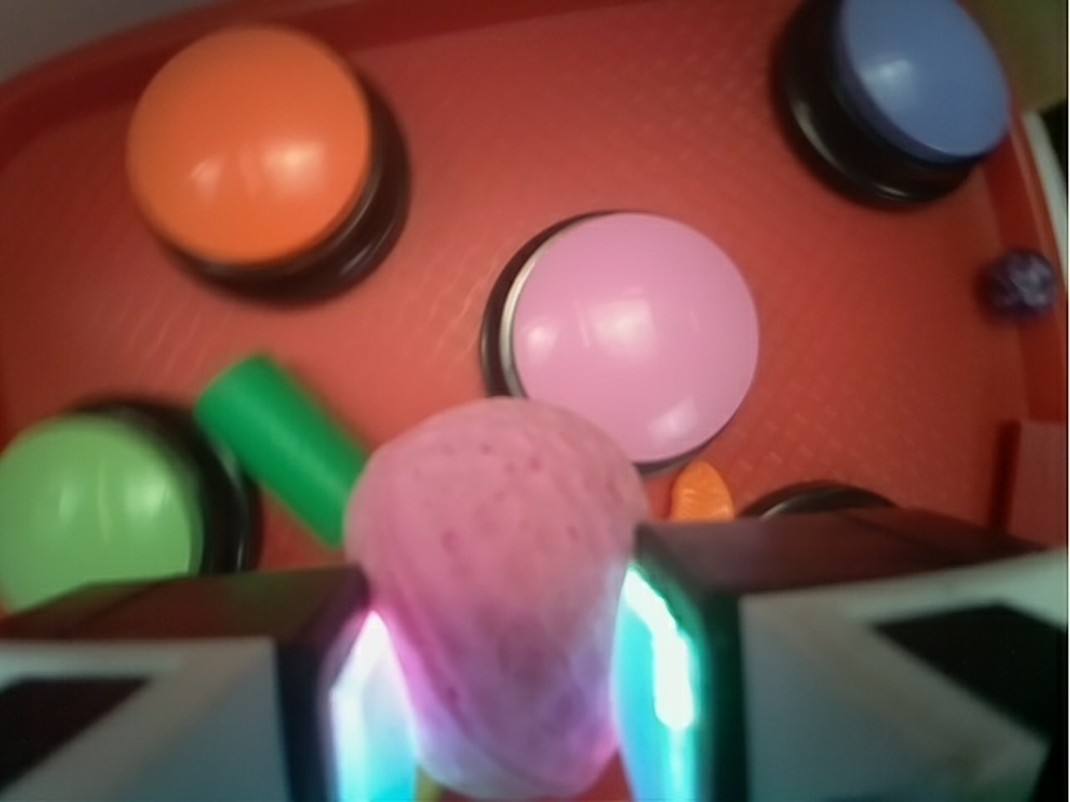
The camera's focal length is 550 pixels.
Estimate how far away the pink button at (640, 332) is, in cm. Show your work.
Real size ≈ 7.4 cm
Edges: (524, 267), (747, 392)
Size in the image = √((747 − 524)² + (392 − 267)²) = 256 px
Distance = focal length × real size / size in the image = 550 × 7.4 / 256 = 15.9 cm
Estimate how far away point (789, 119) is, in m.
0.189
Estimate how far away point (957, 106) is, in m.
0.162
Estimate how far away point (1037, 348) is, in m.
0.194
